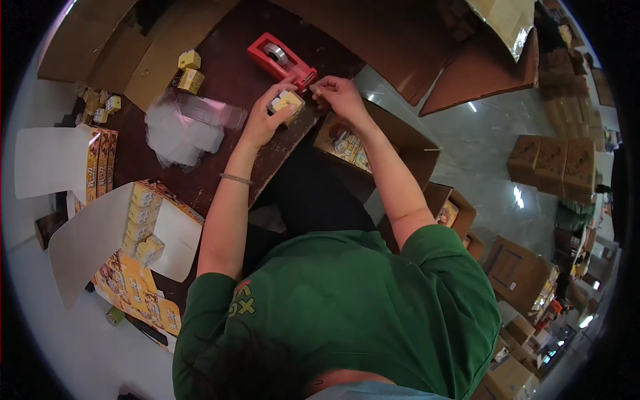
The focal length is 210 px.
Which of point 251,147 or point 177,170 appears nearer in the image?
point 251,147

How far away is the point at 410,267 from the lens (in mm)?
237

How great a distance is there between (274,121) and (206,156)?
0.202m

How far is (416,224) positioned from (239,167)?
0.337m

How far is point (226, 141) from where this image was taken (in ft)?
1.325

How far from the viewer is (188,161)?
369 mm

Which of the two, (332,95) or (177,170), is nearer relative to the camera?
(332,95)

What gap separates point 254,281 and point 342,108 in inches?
12.43

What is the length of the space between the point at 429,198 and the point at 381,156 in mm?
577

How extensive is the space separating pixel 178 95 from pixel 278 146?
0.288 m

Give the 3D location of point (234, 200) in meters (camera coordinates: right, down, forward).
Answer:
(-0.140, 0.009, 0.337)

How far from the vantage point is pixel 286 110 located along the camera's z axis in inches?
12.42

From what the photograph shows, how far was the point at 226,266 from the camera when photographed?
30.6 centimetres

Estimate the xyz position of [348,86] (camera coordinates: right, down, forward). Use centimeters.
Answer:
(6.2, -20.0, 33.7)

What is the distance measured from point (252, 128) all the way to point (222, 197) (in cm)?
12.8

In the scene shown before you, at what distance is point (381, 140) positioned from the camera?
34.0 centimetres

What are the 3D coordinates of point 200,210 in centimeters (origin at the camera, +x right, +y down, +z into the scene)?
(-27.4, 3.6, 43.4)

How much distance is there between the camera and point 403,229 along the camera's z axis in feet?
1.207

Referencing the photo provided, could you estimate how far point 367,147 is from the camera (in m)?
0.371

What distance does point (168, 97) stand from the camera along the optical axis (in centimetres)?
35.6
